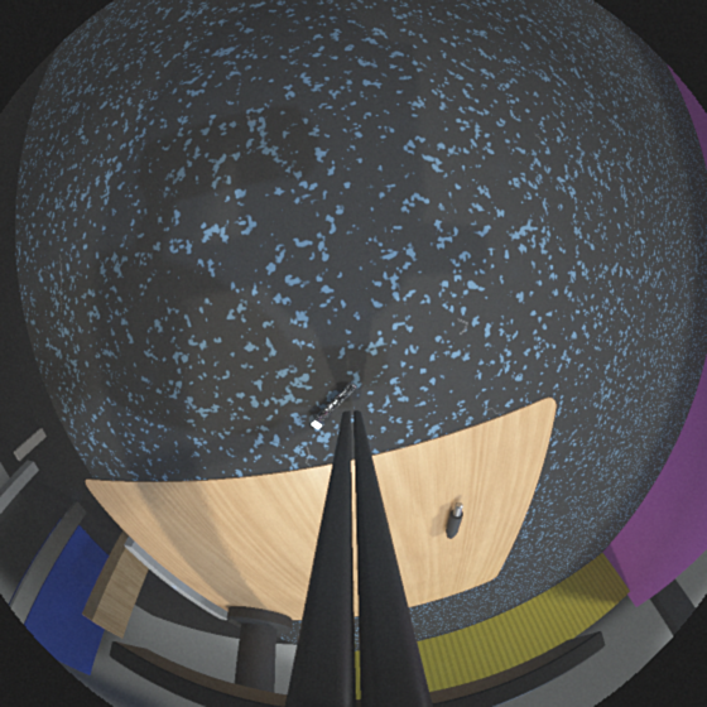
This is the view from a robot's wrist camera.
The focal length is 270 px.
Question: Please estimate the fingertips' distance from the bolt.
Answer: 1.0 centimeters

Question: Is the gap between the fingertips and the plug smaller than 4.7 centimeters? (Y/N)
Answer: N

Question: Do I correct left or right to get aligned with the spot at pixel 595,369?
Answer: right

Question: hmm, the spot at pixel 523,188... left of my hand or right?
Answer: right

